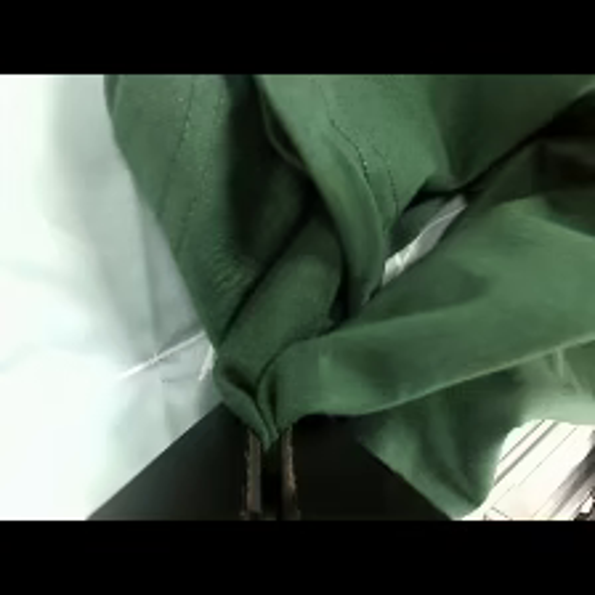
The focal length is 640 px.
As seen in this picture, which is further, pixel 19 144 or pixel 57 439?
pixel 57 439

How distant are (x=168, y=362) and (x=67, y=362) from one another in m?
0.029

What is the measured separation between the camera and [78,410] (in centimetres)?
15.7

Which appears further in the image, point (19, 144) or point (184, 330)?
point (184, 330)

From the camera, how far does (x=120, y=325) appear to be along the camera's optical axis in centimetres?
15.5

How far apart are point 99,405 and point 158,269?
37 mm

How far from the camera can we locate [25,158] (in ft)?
0.410

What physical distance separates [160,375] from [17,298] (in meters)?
0.047

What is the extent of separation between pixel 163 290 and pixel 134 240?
0.055ft

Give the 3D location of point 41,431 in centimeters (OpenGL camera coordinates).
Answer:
(-5.6, -3.0, -15.2)

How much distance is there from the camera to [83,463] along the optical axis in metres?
0.164

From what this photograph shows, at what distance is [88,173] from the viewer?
13.5 centimetres

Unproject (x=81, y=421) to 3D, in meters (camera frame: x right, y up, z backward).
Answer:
(-0.049, -0.028, -0.159)

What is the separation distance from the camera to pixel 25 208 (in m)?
0.129

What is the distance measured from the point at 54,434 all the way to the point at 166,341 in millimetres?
35

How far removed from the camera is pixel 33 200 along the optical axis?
129 millimetres

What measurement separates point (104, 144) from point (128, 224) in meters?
0.019

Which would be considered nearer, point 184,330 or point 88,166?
point 88,166

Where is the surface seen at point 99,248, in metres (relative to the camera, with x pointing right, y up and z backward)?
(-0.040, 0.013, -0.144)

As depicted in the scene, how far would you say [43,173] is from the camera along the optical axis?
129 mm

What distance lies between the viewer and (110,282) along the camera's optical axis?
0.489ft
